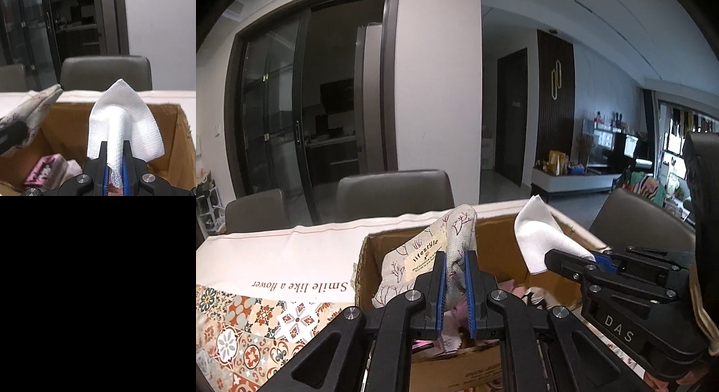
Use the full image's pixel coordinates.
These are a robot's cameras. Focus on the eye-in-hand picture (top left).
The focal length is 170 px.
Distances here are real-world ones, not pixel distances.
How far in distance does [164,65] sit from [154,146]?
128.2 centimetres

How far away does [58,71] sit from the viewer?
66.49 inches

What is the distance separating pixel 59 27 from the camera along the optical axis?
11.448ft

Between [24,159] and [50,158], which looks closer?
[24,159]

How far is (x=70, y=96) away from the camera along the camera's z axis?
1.929ft

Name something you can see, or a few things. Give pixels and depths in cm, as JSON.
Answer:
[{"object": "beige printed cloth", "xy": [36, 105], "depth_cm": 14.5}, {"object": "white gauze cloth", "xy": [125, 124], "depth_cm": 12.6}, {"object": "open cardboard box", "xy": [68, 126], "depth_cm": 26.2}]

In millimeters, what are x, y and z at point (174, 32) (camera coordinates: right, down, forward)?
(572, -510, 1108)

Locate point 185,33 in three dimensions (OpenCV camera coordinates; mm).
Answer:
(654, -500, 1085)

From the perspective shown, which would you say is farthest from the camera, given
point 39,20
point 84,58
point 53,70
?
point 53,70

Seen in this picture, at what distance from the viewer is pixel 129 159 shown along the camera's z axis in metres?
0.10

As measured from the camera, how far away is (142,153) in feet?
0.40

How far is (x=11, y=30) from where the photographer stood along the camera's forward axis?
5.325ft

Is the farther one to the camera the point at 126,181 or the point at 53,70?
the point at 53,70

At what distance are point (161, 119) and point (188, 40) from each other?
1.18 m

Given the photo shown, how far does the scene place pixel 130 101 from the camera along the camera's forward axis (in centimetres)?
13.6

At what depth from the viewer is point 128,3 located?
3.629 ft

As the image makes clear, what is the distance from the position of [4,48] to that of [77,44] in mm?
1844

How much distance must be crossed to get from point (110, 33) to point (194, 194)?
4.879 feet
